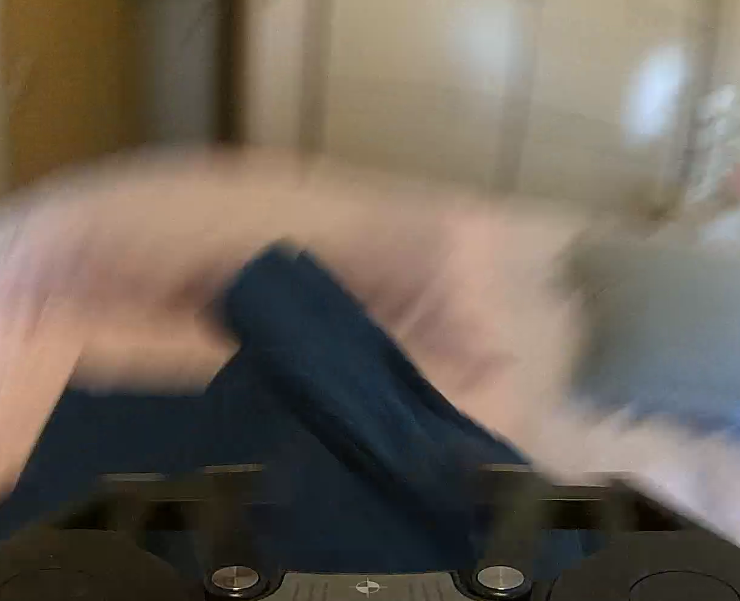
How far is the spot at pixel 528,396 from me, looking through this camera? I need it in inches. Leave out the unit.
17.8
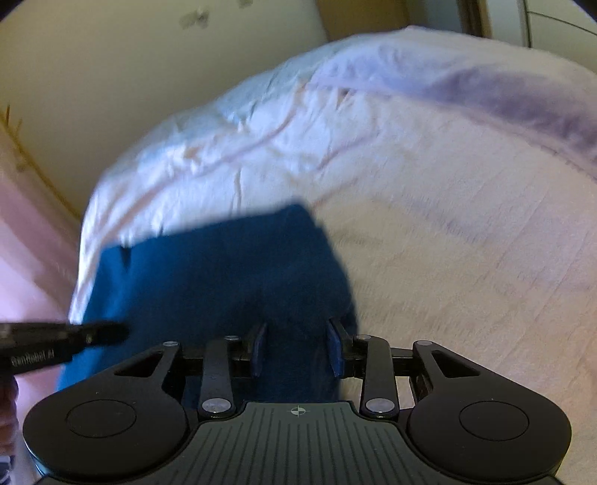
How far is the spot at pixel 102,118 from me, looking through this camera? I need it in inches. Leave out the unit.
44.2
